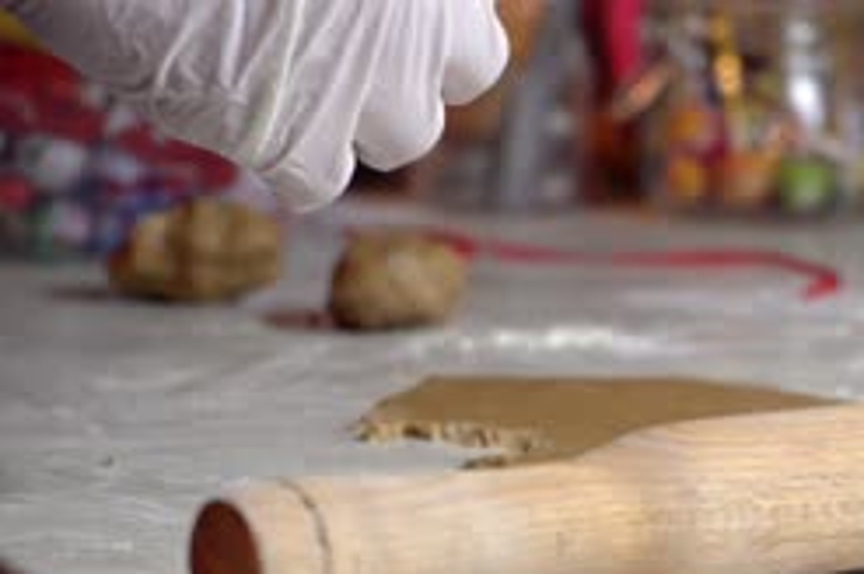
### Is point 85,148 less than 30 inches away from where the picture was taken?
No.

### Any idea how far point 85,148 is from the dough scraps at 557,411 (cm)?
Roughly 43.7 centimetres.

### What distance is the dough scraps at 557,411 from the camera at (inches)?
Roughly 50.7 inches.

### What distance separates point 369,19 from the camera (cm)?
Roughly 111.4 centimetres.

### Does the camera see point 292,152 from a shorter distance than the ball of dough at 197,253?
Yes.

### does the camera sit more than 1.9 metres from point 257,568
No.

